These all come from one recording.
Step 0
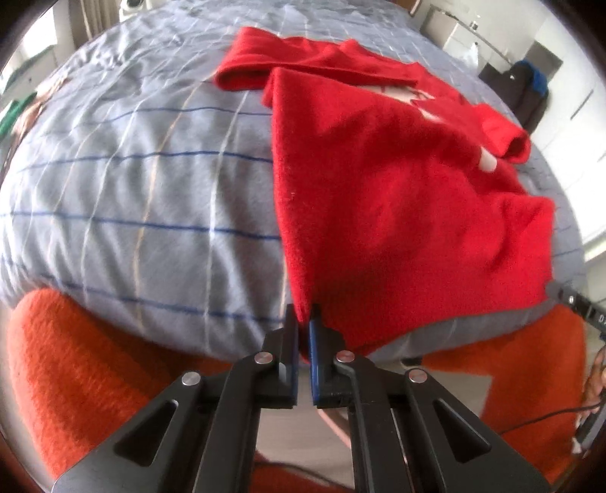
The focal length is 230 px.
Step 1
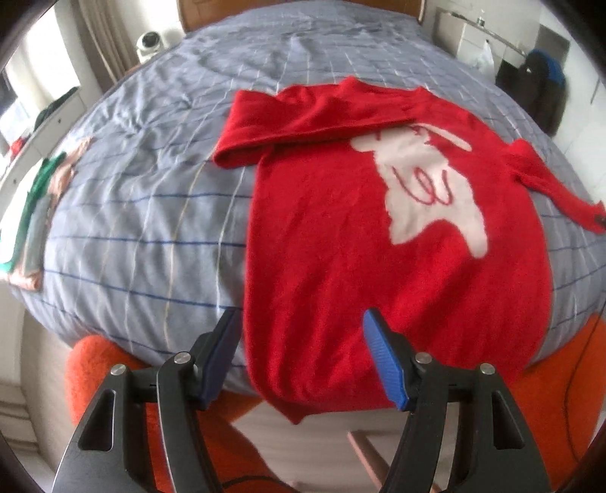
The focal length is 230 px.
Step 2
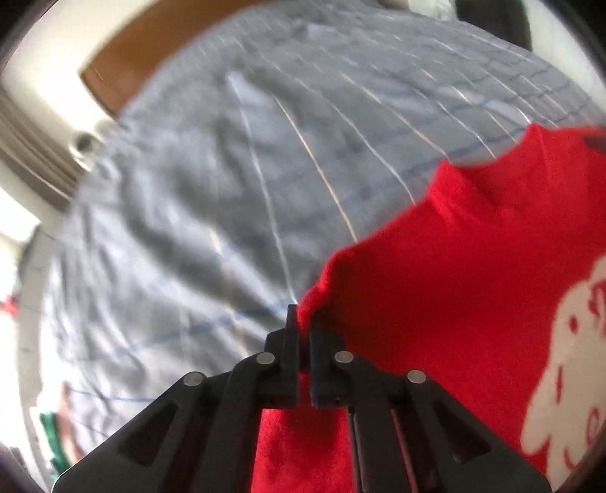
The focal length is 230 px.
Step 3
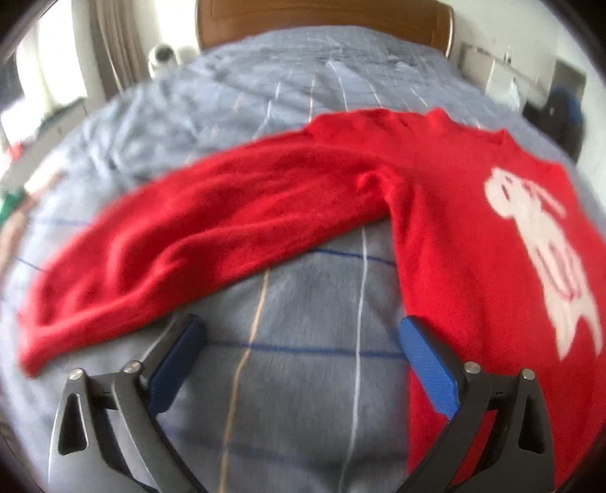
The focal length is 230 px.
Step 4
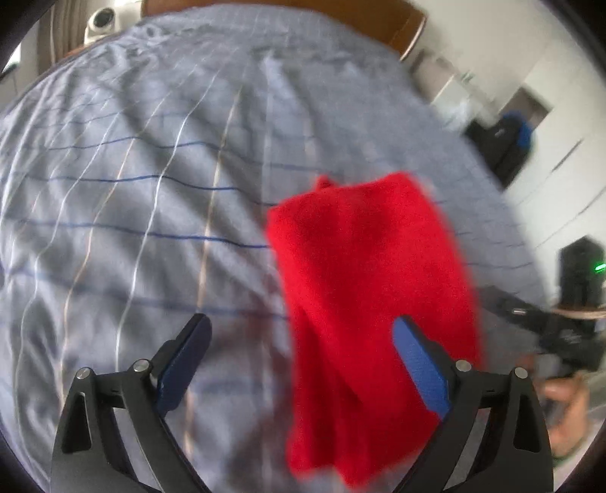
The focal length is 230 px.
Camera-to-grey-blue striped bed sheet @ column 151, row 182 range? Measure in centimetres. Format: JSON {"result_cm": 15.7}
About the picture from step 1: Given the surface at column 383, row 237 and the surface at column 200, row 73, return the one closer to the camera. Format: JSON {"result": "surface at column 383, row 237"}
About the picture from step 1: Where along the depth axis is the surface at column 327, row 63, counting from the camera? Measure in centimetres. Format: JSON {"result_cm": 39.7}
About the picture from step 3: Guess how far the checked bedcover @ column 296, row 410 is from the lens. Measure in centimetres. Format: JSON {"result_cm": 7.5}
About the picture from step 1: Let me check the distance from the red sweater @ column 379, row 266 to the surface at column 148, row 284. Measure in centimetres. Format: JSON {"result_cm": 20.8}
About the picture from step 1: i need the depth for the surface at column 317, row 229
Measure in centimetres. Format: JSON {"result_cm": 19.2}
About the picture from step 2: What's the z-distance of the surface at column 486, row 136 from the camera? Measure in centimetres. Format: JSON {"result_cm": 15.3}
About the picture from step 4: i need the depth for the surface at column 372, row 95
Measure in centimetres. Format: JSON {"result_cm": 48.2}
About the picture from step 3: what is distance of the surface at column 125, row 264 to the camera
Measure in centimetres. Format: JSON {"result_cm": 10.9}
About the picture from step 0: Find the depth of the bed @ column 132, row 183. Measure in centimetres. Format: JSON {"result_cm": 13.1}
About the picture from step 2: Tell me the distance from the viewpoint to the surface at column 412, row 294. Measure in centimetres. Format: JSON {"result_cm": 12.2}
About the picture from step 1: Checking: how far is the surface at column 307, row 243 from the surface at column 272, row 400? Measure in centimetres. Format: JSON {"result_cm": 14.6}
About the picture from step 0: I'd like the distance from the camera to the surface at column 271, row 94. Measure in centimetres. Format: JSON {"result_cm": 16.6}
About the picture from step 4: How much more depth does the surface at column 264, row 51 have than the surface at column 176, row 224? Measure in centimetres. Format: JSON {"result_cm": 31.6}
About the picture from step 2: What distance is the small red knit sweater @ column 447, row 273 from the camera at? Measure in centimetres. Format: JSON {"result_cm": 11.9}
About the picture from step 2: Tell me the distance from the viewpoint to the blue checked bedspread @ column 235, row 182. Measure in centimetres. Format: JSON {"result_cm": 22.0}
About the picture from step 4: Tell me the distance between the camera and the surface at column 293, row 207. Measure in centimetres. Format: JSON {"result_cm": 17.4}
